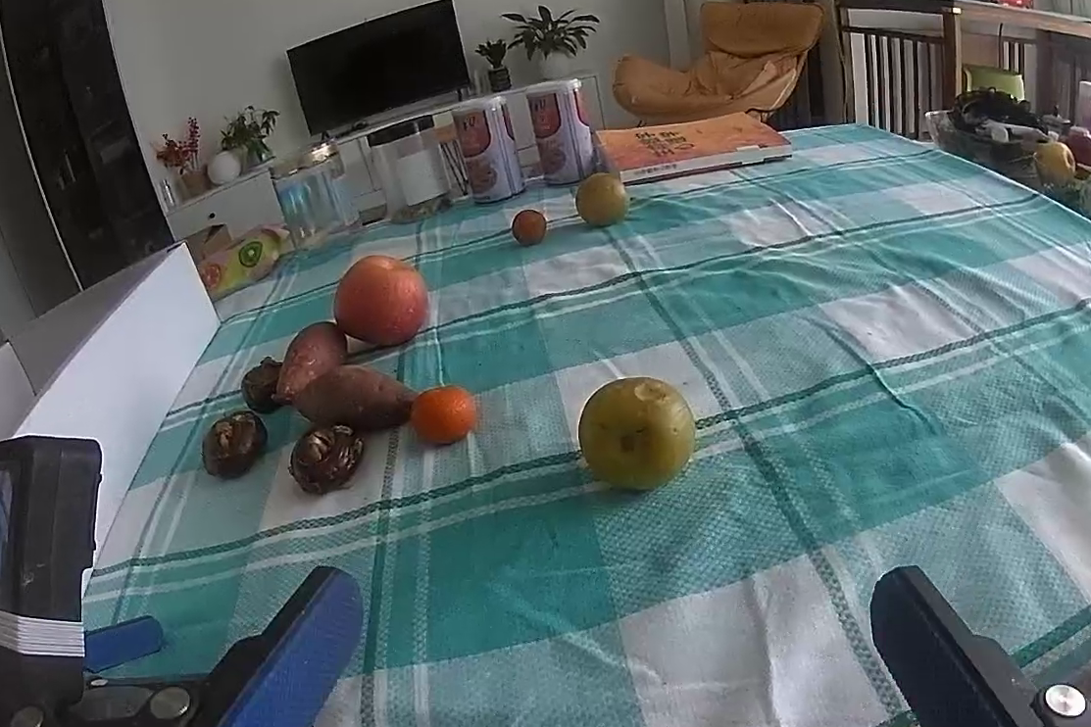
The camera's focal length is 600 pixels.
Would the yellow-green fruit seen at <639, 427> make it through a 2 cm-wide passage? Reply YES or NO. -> NO.
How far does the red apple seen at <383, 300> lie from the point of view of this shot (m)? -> 0.382 m.
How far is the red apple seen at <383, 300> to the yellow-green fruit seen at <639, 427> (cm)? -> 23.0 cm.
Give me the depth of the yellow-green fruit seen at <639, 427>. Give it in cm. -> 24.2 cm.
